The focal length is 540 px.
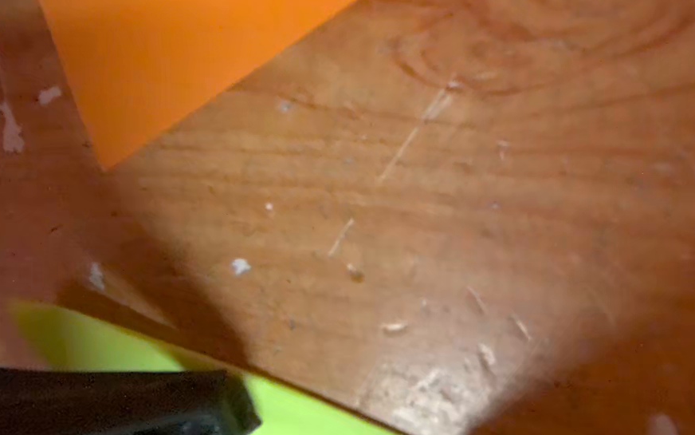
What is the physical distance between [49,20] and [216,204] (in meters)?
0.063

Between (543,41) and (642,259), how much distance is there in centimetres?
3.4

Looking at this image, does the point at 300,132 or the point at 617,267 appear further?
the point at 300,132

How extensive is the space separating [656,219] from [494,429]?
0.148 feet

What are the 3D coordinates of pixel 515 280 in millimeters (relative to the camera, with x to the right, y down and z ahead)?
(28, 10, 85)

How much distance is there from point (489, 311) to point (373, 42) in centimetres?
4.8

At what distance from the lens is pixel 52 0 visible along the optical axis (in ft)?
0.467

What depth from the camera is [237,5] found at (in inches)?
4.31

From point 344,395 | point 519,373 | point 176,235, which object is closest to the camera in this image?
point 519,373

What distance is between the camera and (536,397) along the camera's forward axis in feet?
0.284

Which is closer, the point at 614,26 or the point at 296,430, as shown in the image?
the point at 614,26

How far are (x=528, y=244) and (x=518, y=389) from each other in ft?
0.079

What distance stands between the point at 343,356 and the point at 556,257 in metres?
0.049

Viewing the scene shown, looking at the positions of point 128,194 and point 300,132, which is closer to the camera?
point 300,132

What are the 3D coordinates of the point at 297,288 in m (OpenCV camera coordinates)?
(-0.009, 0.013, 0.114)

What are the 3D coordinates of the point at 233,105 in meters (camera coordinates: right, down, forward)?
(-0.021, -0.021, 0.115)

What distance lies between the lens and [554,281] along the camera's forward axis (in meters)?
0.081

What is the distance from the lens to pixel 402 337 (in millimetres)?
101

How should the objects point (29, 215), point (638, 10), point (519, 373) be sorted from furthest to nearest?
point (29, 215)
point (519, 373)
point (638, 10)

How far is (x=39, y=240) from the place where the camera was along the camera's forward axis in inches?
6.51

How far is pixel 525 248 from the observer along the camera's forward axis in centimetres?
8.3

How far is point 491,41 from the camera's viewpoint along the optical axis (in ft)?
0.264

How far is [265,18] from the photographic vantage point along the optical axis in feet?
0.348
